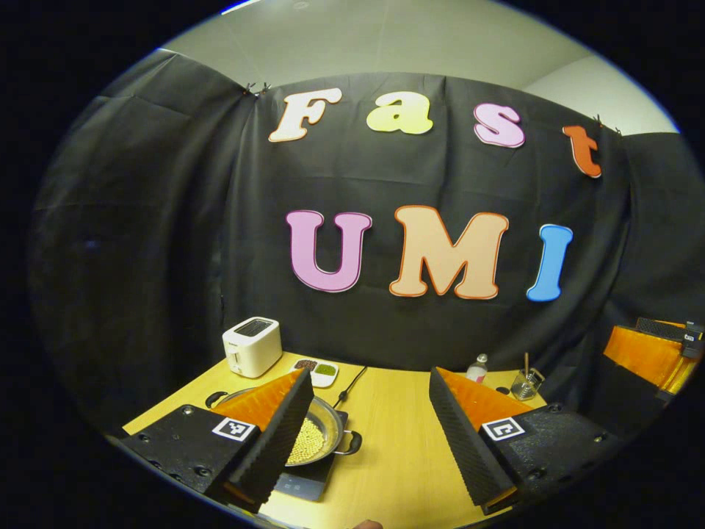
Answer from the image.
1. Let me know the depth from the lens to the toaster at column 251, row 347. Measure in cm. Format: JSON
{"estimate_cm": 61.2}
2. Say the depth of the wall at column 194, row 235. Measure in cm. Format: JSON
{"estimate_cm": 71.3}
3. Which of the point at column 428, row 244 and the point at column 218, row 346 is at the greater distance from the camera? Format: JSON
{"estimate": "point at column 218, row 346"}
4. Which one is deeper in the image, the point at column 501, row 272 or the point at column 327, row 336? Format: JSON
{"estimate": "point at column 327, row 336"}
